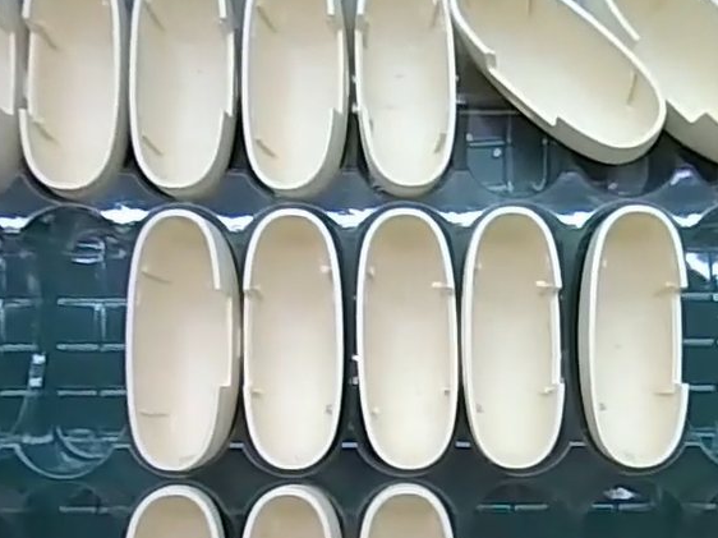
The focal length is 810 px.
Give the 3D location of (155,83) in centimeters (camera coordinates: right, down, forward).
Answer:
(-5.9, -5.3, 24.8)

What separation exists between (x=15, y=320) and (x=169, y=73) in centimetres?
8.8

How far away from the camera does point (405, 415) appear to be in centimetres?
22.9

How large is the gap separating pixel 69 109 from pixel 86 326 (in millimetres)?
65

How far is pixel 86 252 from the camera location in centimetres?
25.5

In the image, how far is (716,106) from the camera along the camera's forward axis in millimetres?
235

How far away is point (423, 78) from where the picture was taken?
0.831 ft

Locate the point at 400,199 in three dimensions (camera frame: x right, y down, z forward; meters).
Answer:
(0.012, -0.018, 0.225)

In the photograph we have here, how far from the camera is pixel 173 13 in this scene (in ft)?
0.821

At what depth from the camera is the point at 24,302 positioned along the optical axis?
0.833 feet

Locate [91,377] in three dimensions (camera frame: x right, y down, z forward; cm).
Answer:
(-8.1, 3.4, 25.1)

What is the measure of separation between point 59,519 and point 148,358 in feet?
0.200

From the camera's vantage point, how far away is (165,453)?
0.223 metres

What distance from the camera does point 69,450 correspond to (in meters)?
0.242

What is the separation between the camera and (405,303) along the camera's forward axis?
23.7 cm
